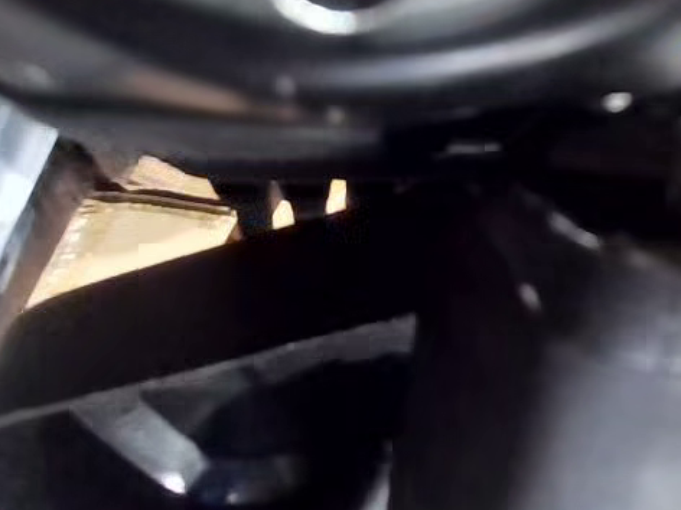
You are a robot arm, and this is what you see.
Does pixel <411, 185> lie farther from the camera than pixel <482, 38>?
yes
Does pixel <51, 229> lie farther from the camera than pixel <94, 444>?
yes
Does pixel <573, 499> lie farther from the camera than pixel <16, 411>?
no
